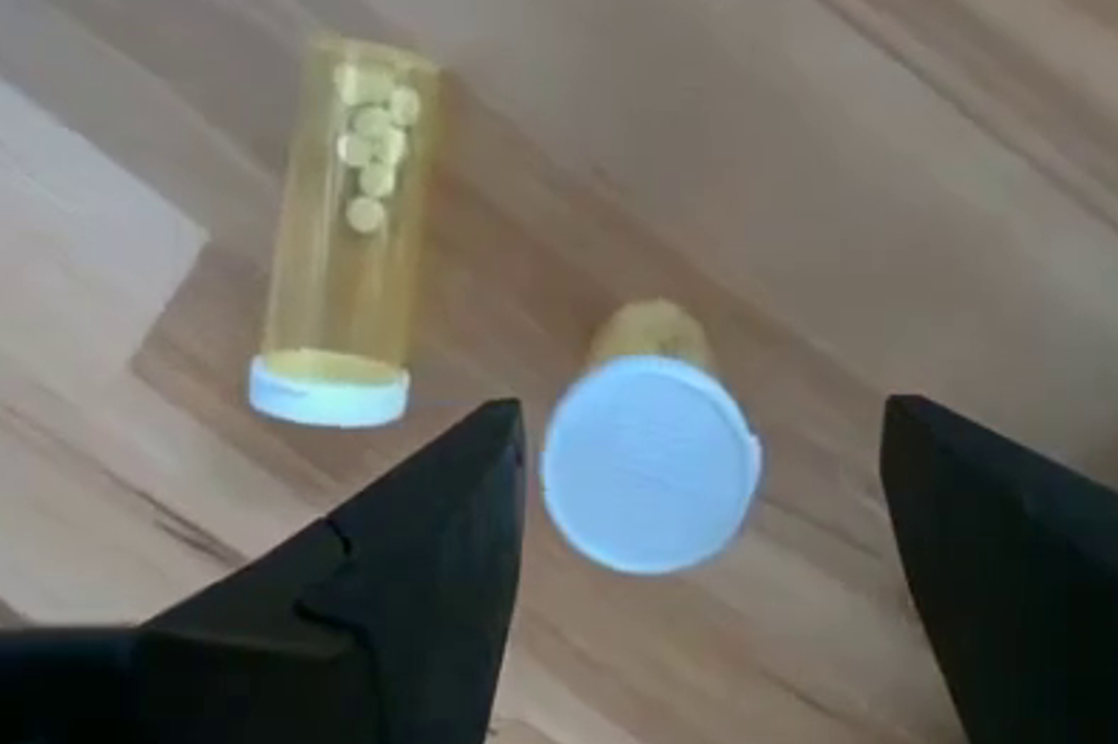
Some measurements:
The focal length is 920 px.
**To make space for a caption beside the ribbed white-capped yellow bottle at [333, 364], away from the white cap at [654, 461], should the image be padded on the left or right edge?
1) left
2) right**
1) left

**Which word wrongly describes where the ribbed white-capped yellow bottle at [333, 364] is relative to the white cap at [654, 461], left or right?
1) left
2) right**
2) right

